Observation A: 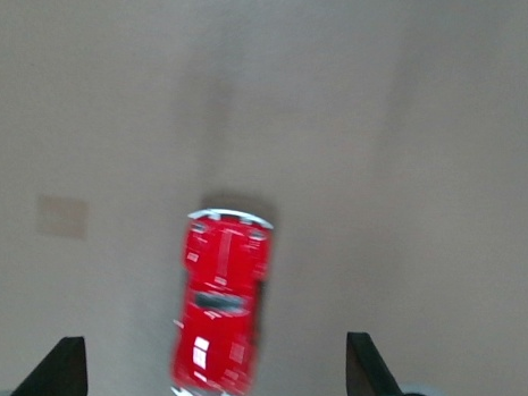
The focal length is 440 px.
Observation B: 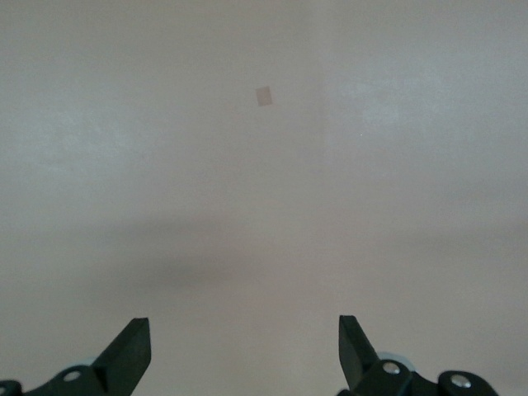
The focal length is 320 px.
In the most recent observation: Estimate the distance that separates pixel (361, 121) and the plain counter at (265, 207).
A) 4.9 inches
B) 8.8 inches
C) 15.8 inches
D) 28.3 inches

B) 8.8 inches

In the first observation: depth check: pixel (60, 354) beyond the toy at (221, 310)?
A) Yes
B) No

B) No

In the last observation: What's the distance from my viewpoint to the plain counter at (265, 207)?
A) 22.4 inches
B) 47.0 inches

A) 22.4 inches

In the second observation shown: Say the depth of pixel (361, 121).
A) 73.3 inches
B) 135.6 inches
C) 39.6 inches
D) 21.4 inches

D) 21.4 inches

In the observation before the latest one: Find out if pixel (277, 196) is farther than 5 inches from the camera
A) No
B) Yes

B) Yes

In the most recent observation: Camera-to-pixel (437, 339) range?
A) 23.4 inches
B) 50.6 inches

A) 23.4 inches

